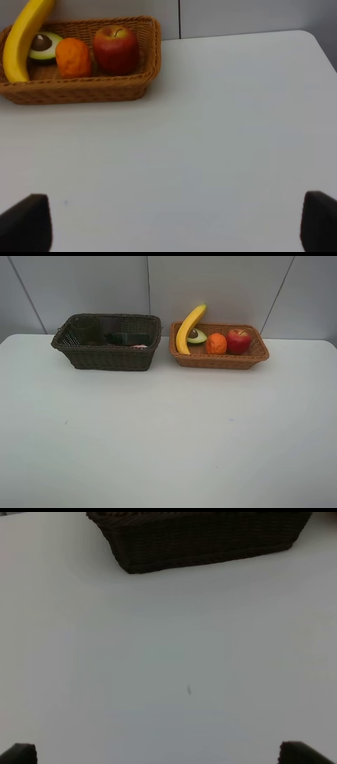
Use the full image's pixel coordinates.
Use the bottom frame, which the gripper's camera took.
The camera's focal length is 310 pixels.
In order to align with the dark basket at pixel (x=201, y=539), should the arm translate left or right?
right

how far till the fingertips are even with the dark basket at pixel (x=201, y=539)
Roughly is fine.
approx. 14 inches

